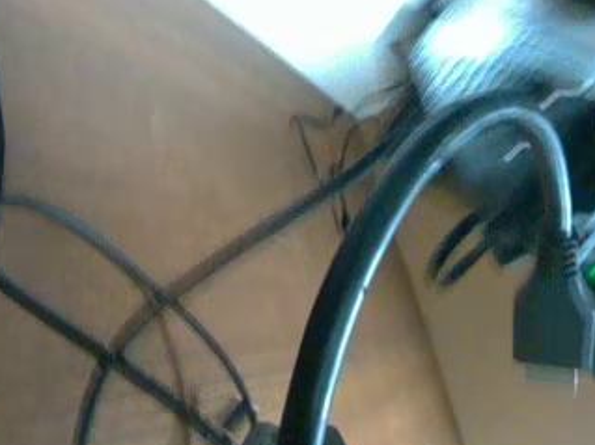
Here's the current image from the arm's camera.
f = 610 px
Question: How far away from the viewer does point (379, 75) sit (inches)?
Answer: Approximately 38in.

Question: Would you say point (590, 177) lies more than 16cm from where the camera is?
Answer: Yes.

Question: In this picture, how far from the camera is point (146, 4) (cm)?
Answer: Approximately 52cm.

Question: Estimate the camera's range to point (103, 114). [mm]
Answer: Approximately 411mm.

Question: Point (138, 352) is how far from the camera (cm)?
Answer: Approximately 35cm.

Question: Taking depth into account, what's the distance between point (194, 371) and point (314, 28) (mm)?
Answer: Approximately 529mm.

